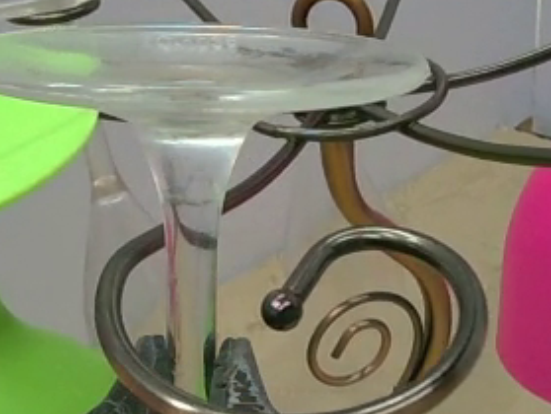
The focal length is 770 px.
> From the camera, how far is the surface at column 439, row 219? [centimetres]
73.8 cm
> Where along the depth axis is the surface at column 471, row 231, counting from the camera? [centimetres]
71.5 cm
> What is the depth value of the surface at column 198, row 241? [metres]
0.117 m
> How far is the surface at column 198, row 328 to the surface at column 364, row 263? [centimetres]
56.7 cm
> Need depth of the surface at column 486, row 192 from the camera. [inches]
30.3 in
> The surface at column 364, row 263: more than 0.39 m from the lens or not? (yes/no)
yes
